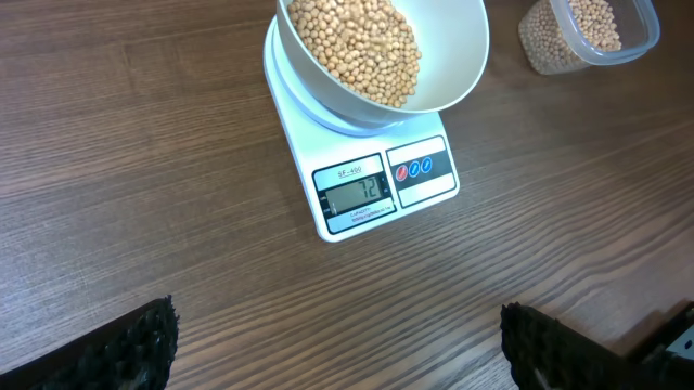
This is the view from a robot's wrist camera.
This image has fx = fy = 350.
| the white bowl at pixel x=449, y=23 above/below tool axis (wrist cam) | up by 7 cm |
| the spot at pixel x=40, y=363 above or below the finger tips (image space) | below |
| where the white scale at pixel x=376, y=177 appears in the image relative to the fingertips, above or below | above |
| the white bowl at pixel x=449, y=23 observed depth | 30 cm |
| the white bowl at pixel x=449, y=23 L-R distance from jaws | right by 9 cm |
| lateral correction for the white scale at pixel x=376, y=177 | right |
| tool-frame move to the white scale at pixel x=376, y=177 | right by 2 cm, then down by 5 cm, then forward by 21 cm |
